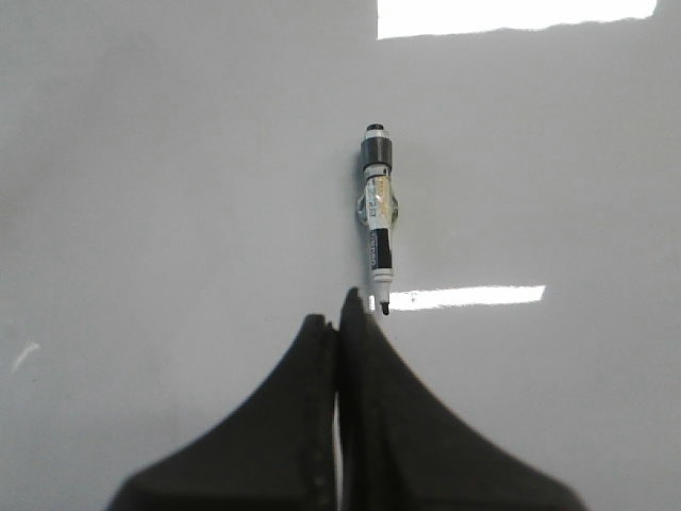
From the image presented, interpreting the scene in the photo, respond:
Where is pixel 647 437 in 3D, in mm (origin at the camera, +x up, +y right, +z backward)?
(-138, 206, -354)

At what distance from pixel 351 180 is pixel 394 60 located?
0.100m

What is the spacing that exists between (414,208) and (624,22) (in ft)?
0.718

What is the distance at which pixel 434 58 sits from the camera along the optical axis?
399mm

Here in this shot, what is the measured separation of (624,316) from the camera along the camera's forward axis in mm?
367

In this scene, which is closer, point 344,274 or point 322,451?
point 322,451

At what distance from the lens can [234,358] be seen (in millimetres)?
362

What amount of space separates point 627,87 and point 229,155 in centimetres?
30.1

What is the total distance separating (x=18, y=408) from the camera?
1.166 feet

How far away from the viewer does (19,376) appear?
1.176 ft

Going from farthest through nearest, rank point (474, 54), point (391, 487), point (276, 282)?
point (474, 54) > point (276, 282) > point (391, 487)

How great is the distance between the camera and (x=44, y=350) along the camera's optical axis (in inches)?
14.22

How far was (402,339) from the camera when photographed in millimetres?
365

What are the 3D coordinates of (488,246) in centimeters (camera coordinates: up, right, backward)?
(-1.0, 10.6, -37.4)

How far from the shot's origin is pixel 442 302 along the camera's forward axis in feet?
1.208

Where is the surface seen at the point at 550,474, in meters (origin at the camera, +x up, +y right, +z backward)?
(-0.161, 0.139, -0.350)

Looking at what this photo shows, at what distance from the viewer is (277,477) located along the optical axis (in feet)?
0.193

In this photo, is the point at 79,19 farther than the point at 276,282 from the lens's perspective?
Yes

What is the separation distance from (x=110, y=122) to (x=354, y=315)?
1.104 feet

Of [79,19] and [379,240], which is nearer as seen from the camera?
[379,240]

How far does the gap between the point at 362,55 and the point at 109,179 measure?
0.685 feet

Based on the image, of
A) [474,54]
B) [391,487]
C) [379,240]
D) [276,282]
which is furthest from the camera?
[474,54]

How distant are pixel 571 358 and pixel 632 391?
0.149 feet
